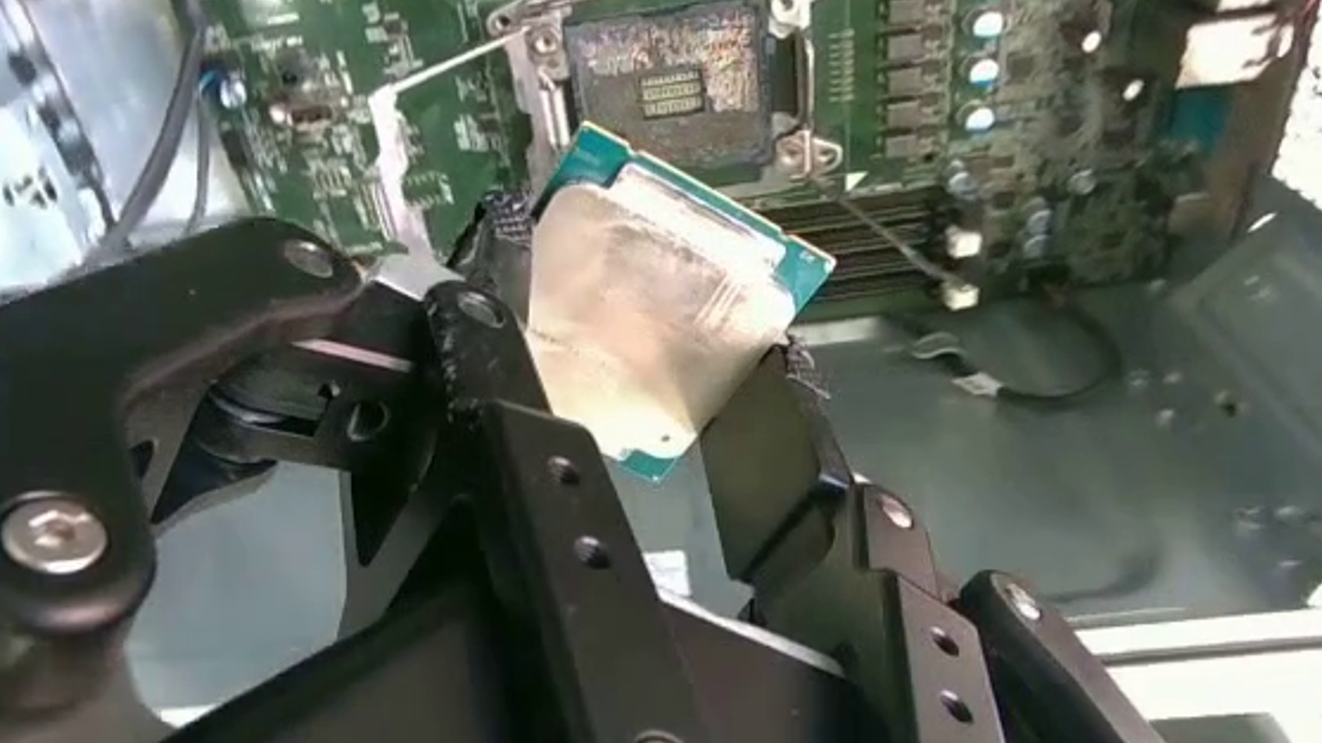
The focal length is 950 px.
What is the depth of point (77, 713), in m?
0.060
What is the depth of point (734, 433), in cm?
15.0
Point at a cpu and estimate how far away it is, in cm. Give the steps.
Position in the image: (649, 295)
Opposite edges: (530, 247), (746, 371)
Size in the image = √((746 - 530)² + (371 - 247)²) = 249 px
Actual size ≈ 4.0 cm
Distance = focal length · actual size / size in the image = 950 · 4.0 / 249 = 15.3 cm
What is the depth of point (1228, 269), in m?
0.262
